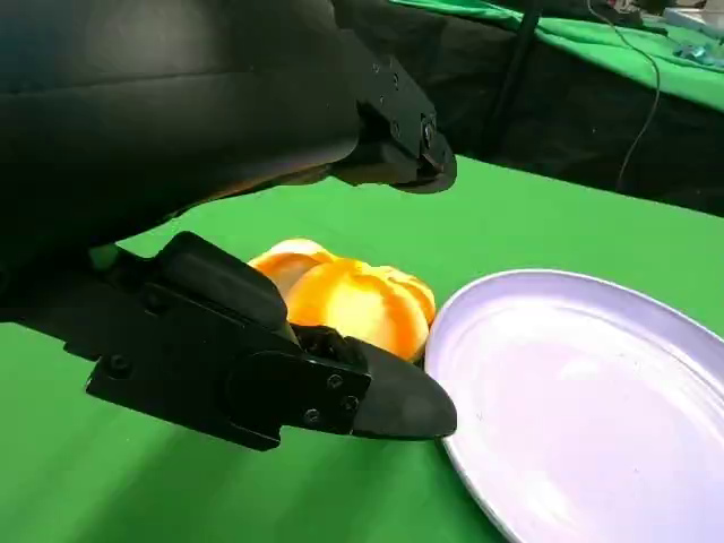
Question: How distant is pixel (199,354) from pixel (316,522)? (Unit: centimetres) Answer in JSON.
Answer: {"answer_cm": 11.9}

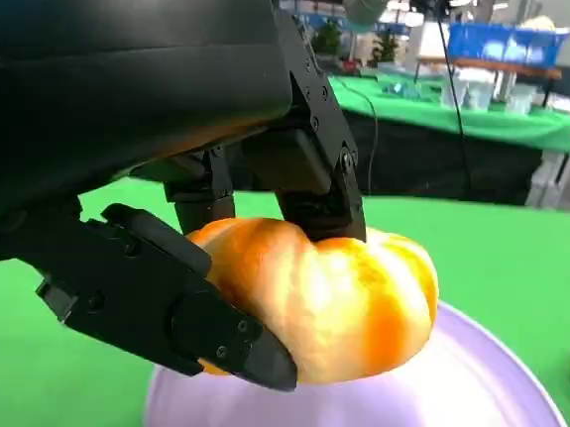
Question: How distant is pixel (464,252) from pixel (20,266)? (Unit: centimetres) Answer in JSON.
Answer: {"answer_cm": 40.5}

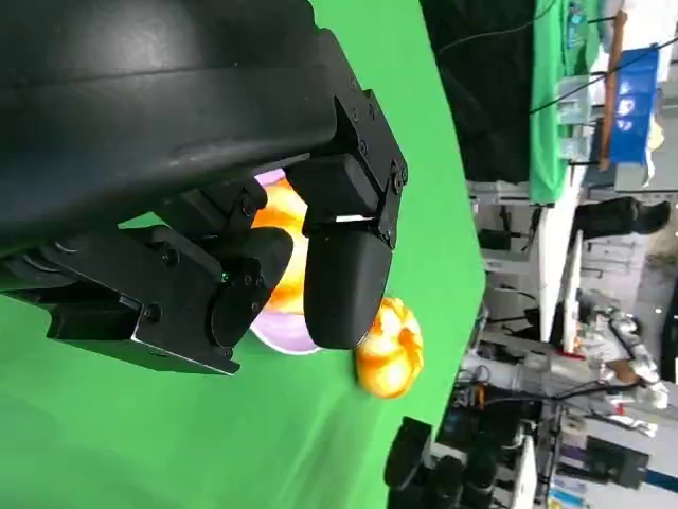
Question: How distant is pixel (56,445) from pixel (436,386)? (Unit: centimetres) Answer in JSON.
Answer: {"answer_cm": 55.6}

